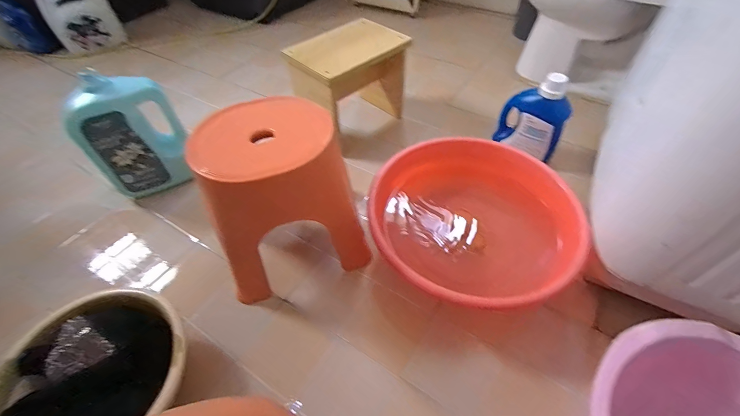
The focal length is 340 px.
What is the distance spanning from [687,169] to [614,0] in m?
0.84

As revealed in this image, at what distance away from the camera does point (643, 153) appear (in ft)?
2.09

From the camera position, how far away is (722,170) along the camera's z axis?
0.49m

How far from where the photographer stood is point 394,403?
64.0cm

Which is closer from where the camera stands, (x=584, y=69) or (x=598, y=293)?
(x=598, y=293)

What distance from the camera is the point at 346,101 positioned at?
118.5 cm

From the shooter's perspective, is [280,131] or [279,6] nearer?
[280,131]

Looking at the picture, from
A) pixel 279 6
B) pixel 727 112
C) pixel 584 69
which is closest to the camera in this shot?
pixel 727 112

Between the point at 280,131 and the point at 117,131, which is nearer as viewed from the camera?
the point at 280,131

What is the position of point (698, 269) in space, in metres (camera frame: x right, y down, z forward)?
(0.543, 0.102, 0.557)

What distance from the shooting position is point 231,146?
2.011 ft

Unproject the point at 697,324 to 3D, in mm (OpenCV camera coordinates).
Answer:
(523, 186, 539)

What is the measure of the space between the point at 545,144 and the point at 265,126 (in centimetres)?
77.9

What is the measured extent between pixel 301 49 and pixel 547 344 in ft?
3.29

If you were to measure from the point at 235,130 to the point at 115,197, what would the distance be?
0.57 m

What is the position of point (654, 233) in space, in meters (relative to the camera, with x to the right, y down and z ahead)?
(0.494, 0.044, 0.586)

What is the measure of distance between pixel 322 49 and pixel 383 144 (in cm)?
34.9

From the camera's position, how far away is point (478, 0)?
168.6cm

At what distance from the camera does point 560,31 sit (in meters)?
1.21

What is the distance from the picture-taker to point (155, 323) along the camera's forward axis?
62.1cm

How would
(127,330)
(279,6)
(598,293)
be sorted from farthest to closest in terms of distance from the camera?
1. (279,6)
2. (598,293)
3. (127,330)

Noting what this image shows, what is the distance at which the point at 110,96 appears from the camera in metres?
0.79

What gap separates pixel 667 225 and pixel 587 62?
35.92 inches
